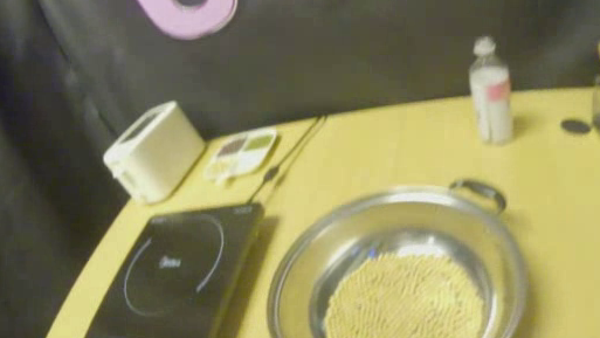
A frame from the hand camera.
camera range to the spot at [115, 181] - 103.1 cm
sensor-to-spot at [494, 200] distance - 44.5 cm
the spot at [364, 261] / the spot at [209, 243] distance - 23.8 cm
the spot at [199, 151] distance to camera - 94.6 cm
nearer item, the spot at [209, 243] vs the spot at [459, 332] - the spot at [459, 332]
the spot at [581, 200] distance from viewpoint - 39.5 cm
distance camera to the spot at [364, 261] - 45.1 cm
